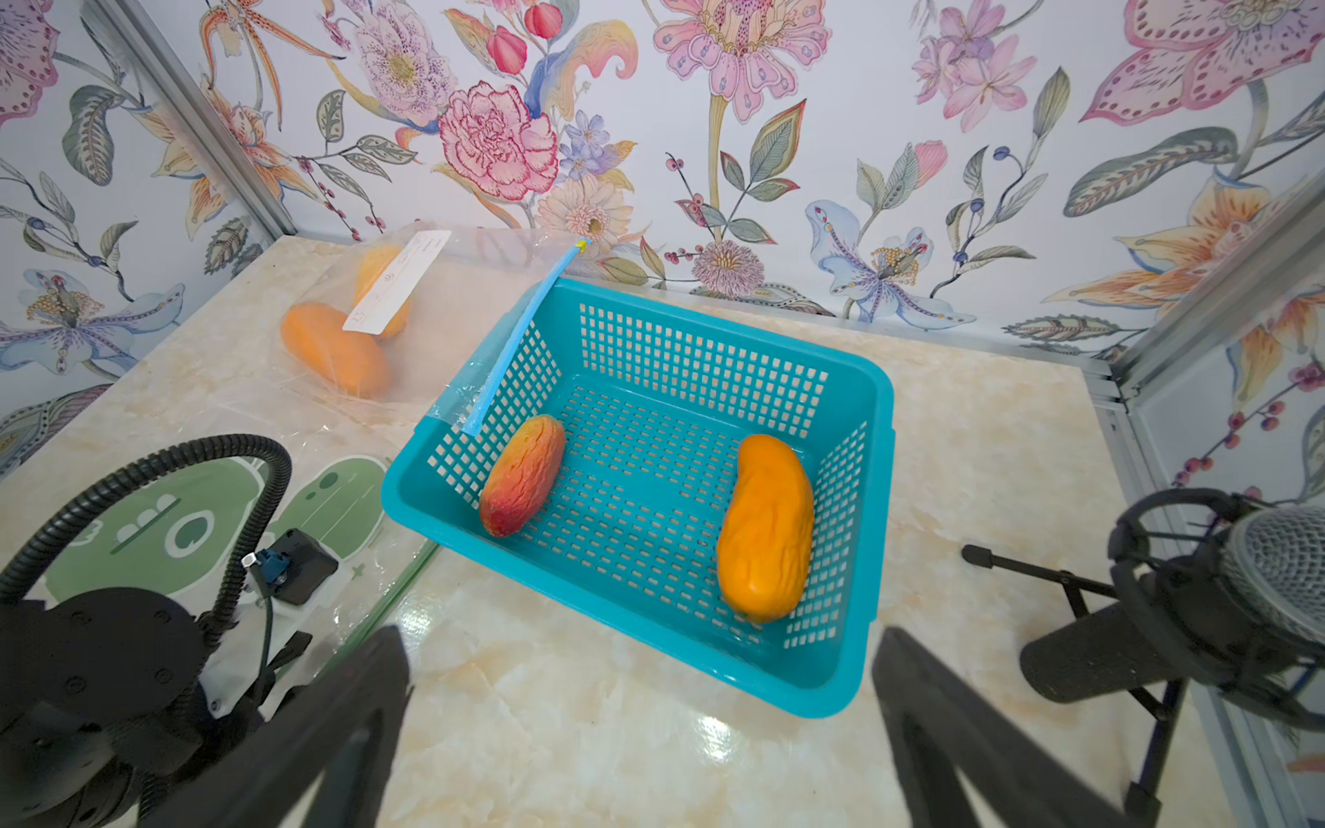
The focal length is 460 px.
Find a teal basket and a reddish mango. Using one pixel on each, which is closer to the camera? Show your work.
Teal basket: pixel (885, 460), depth ≈ 34.4 cm
Reddish mango: pixel (522, 474), depth ≈ 40.9 cm
Compare the depths: 34.4 < 40.9
Closer: teal basket
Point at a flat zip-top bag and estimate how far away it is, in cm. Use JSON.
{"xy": [181, 522], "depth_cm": 46.3}
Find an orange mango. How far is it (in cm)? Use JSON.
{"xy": [767, 526], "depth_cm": 36.1}
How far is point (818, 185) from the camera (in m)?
0.48
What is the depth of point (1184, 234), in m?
0.43
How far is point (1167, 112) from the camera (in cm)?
37.2
